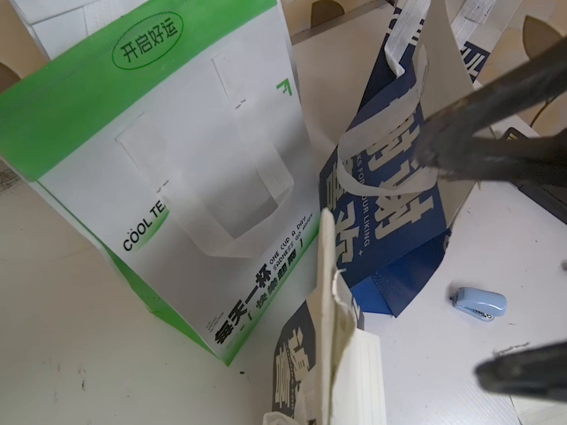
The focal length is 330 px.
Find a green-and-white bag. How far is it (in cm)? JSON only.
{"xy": [154, 131], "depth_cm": 20.1}
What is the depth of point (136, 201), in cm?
20.1
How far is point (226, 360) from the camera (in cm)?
33.9
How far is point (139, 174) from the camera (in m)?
0.20
